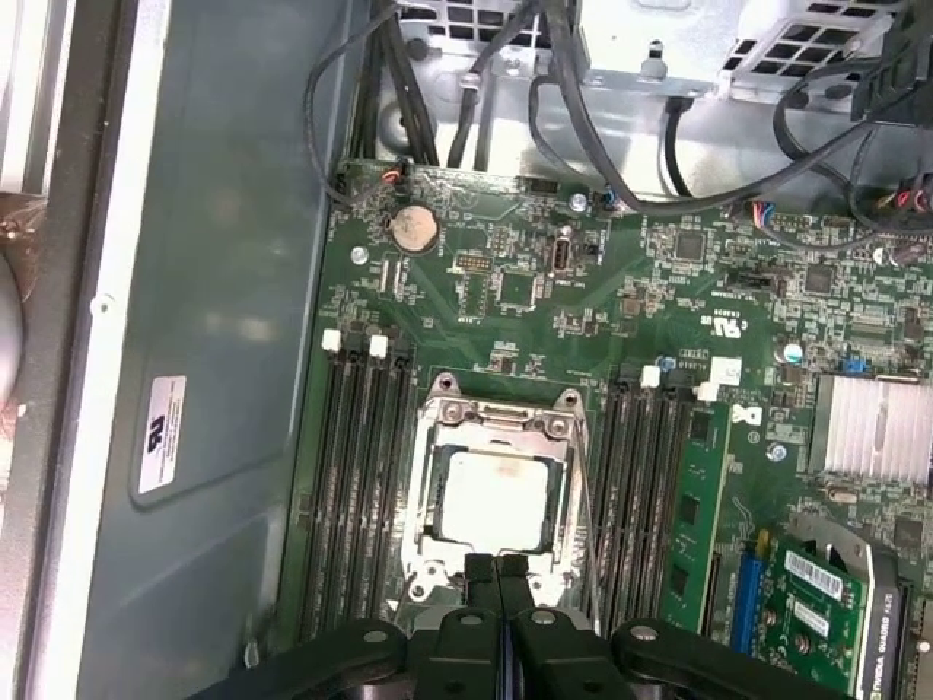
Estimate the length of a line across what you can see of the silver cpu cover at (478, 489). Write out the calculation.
Physical size ≈ 7.5 cm
Endpoints: (410, 486), (581, 495)
Apparent size = √((581 - 410)² + (495 - 486)²) = 171 px
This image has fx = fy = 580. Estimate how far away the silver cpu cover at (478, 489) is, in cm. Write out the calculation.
Distance = focal length × physical size / apparent size = 580 × 7.5 / 171 = 25.4 cm
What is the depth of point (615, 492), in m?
0.254
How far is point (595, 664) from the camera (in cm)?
9.5
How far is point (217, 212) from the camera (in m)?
0.166
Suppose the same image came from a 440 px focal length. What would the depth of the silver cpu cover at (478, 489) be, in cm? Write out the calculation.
Distance = focal length × physical size / apparent size = 440 × 7.5 / 171 = 19.3 cm
